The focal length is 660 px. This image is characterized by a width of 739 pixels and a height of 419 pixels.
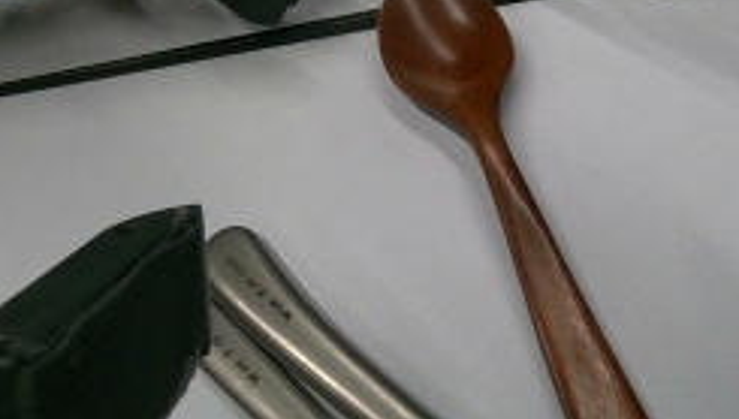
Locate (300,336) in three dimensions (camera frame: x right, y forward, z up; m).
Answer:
(-0.016, 0.156, -0.029)

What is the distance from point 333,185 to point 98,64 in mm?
125

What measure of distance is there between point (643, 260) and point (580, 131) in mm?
47

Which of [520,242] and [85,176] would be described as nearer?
[520,242]

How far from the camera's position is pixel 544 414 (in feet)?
0.445

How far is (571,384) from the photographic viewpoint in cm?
13.4

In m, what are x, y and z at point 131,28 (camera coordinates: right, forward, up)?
(-0.097, 0.277, 0.074)

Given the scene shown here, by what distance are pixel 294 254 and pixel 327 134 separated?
46 millimetres

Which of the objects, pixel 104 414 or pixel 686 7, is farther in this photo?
pixel 686 7

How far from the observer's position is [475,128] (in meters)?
0.179

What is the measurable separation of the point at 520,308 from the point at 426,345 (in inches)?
0.92

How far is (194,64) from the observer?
25.0cm

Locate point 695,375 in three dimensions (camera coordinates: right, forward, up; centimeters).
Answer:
(6.8, 13.2, -3.5)

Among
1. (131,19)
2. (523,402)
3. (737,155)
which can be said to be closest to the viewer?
(523,402)

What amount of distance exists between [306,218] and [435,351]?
0.057 meters

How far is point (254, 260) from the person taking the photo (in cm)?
17.4

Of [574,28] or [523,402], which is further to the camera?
[574,28]

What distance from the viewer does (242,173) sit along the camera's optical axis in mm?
206

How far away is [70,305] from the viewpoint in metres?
0.066

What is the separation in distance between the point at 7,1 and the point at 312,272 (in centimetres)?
23.7

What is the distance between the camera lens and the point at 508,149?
17.5 centimetres

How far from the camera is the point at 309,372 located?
0.494 feet

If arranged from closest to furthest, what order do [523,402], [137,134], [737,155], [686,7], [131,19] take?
[523,402] → [737,155] → [686,7] → [137,134] → [131,19]
